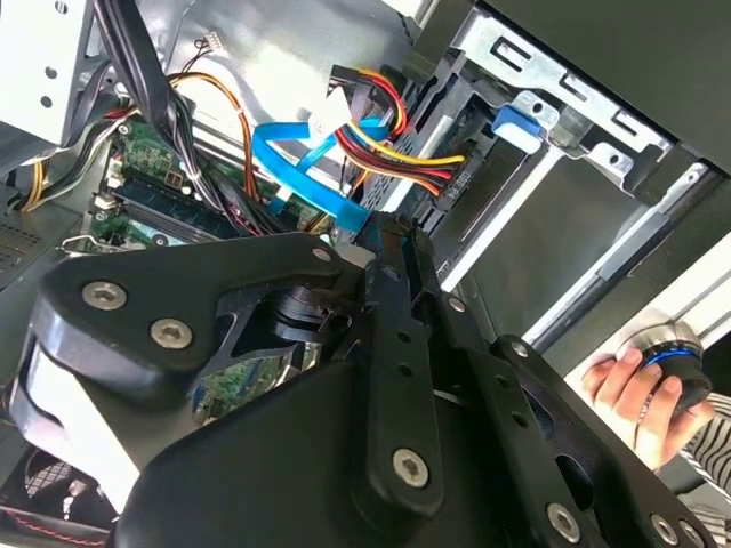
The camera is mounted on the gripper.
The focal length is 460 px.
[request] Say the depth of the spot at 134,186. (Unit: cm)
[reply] 30.0
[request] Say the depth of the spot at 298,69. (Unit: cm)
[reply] 29.0
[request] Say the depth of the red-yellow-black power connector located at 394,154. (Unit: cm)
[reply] 16.5
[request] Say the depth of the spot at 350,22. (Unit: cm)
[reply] 27.6
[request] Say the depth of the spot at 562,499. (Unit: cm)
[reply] 7.0
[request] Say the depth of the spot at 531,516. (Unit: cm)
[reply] 6.4
